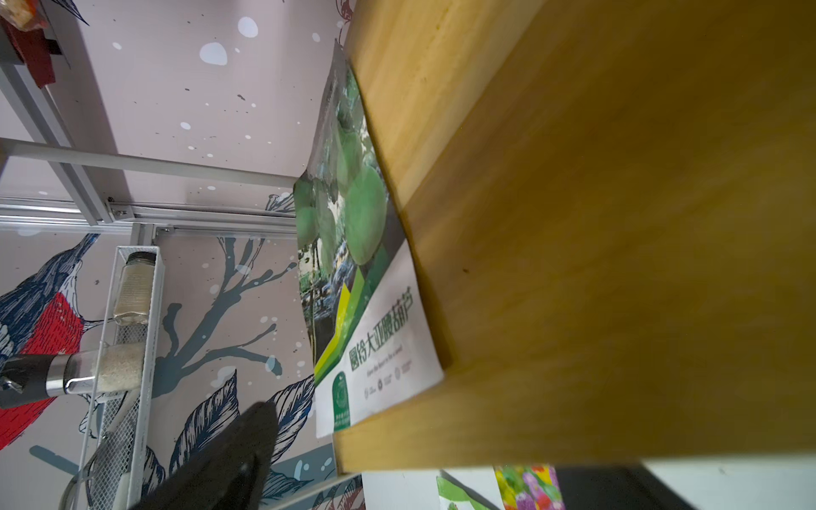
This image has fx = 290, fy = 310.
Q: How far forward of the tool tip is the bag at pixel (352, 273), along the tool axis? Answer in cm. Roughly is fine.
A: Approx. 6 centimeters
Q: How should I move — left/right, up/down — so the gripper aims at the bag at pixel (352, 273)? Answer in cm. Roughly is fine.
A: 3 centimeters left and 2 centimeters up
